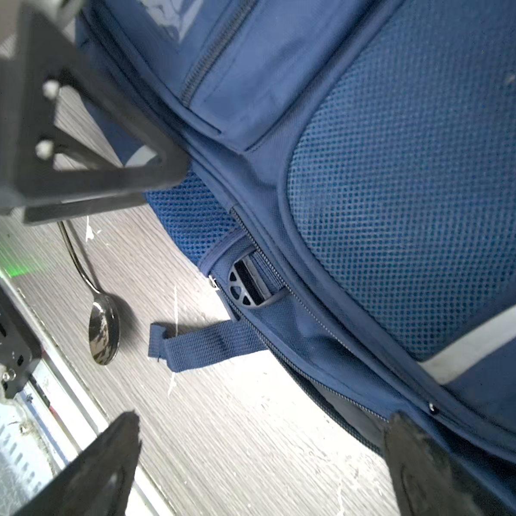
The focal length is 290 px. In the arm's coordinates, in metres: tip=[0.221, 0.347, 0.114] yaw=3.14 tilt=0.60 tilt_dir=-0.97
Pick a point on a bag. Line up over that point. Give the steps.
Bag: at (430, 210)
Where the gripper would land: (304, 365)
Gap right in the picture: about 0.054 m
Gap up in the picture: about 0.068 m
Picture right, in the arm's axes = (cos(yaw), sin(yaw)) = (cos(3.14), sin(3.14)) = (-1.000, 0.002)
Picture up, in the arm's axes = (-sin(yaw), cos(yaw)) = (-0.002, -1.000)
Move = gap right * picture right + gap up * picture up = 0.054 * (-1.000, 0.002) + 0.068 * (-0.002, -1.000) = (-0.054, -0.068) m
Goal = tip + move = (0.221, 0.347) + (-0.054, -0.068) = (0.167, 0.279) m
Length of the move = sqrt((-0.054)^2 + (-0.068)^2) = 0.087 m
Lined up already (within 0.02 m)? 0.087 >= 0.02, so no
